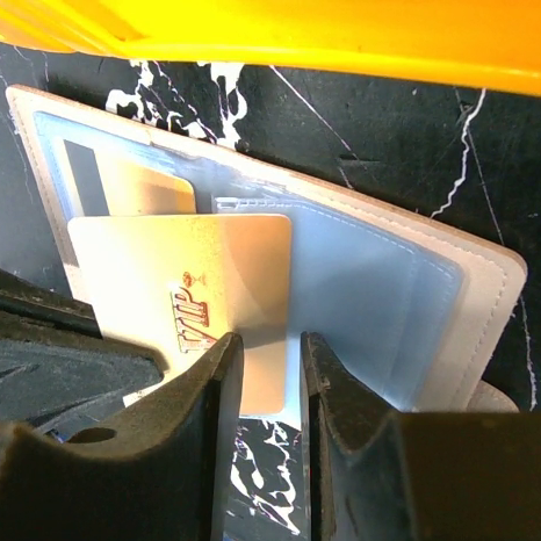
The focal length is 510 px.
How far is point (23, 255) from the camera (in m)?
0.237
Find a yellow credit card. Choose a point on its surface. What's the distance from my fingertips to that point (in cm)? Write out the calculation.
Where the fingertips would meet: pixel (268, 343), depth ≈ 14.9 cm
Yellow credit card: pixel (186, 273), depth ≈ 13.5 cm
Ahead = object depth − fingertip depth = 13.5 − 14.9 = -1.4 cm
Right of the fingertips ≈ -2.1 cm
Down from the fingertips ≈ -2.0 cm
Straight-line distance = √(ahead² + right² + down²) = √((-1.4)² + (-2.1)² + (-2.0)²) = 3.2 cm
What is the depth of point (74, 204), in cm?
17.2
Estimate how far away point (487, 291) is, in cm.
11.0
